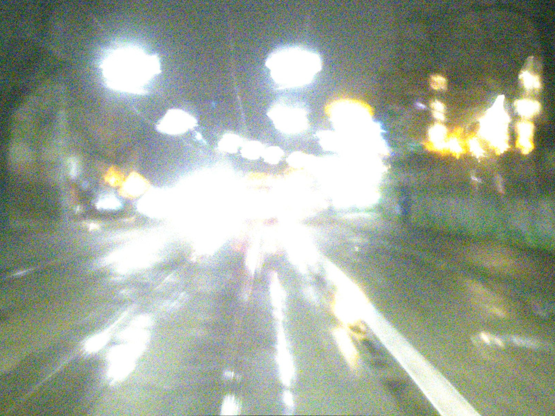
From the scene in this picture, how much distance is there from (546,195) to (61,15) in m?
19.4

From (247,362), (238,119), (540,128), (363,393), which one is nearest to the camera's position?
(363,393)

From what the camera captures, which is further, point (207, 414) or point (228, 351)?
point (228, 351)

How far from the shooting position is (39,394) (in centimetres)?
903

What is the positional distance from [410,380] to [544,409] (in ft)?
5.31

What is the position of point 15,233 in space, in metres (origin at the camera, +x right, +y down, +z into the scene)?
(-9.48, 0.90, 43.03)

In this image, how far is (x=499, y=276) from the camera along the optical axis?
66.7ft

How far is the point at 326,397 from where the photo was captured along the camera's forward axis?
877cm

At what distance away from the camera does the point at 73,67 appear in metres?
42.7

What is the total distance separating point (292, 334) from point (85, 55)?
1205 inches

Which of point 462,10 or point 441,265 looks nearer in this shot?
point 441,265

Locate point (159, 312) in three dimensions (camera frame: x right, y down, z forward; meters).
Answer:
(-1.45, 1.28, 14.53)

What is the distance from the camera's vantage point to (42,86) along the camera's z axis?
4313 cm

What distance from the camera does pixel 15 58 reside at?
141ft

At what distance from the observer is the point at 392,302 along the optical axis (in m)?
16.3

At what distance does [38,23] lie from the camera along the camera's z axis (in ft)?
132

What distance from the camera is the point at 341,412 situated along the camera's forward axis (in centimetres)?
797

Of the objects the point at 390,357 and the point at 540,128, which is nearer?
the point at 390,357

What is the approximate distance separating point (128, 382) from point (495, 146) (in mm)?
26444

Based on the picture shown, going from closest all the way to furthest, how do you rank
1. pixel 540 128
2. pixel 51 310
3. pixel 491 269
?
pixel 51 310
pixel 491 269
pixel 540 128

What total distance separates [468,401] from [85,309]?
7693 millimetres

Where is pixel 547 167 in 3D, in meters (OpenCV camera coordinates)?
(6.21, -0.92, 27.37)

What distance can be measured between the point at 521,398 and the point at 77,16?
110 feet
